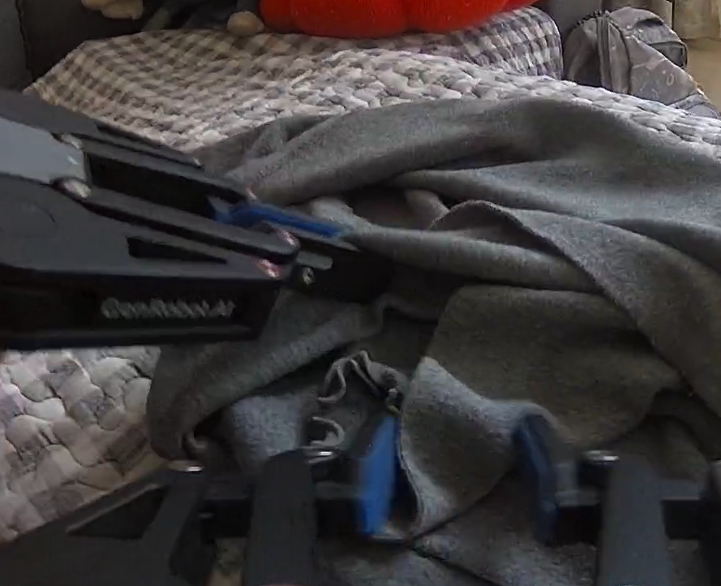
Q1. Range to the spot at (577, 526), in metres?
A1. Around 0.085 m.

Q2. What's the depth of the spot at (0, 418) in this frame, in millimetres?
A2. Around 212 mm.

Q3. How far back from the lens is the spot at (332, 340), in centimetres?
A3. Around 18.1 cm.

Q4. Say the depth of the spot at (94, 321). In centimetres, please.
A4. Around 10.9 cm.

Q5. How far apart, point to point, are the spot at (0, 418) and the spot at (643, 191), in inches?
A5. Around 11.0 in.

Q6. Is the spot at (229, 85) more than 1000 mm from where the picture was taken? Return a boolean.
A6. False

